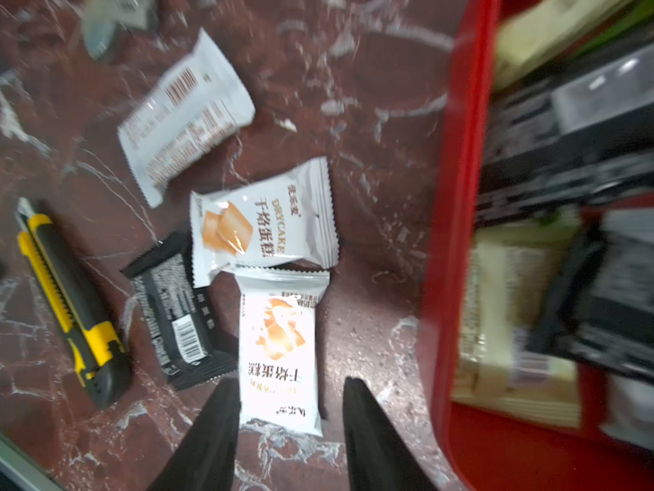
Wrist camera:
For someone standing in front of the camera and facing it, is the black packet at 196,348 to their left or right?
Right

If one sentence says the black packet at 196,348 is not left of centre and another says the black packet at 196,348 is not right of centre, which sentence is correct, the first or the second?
The second

